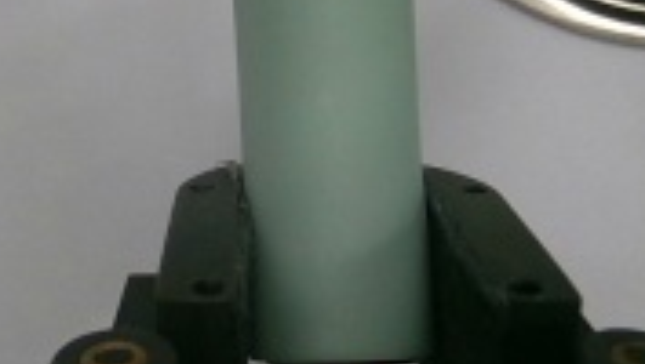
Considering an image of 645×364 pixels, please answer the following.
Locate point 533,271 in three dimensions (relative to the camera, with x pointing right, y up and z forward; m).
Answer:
(0.022, -0.009, 0.085)

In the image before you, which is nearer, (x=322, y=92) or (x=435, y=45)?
(x=322, y=92)

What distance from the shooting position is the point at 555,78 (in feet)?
0.648

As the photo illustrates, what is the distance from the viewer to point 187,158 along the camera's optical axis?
0.173 meters

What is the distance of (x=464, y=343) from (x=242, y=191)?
0.135 ft

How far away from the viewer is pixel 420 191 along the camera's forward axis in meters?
0.104

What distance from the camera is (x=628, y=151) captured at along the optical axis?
195 millimetres

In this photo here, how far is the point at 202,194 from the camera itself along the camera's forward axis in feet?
0.363

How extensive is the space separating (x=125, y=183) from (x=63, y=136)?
1.7 centimetres

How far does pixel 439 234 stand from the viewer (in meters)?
0.098

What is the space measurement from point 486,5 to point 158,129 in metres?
0.087

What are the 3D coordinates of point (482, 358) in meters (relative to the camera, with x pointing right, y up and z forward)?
(0.016, -0.018, 0.083)

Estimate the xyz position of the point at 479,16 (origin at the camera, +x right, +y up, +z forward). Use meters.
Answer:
(0.038, 0.041, 0.199)

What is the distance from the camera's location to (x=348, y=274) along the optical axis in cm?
9.7

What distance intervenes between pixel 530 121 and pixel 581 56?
0.079ft

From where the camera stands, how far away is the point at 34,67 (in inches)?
6.80

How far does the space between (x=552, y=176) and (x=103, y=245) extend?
0.103 m

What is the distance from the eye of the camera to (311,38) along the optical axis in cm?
9.4

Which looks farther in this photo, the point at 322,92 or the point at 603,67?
the point at 603,67

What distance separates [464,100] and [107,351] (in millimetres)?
132
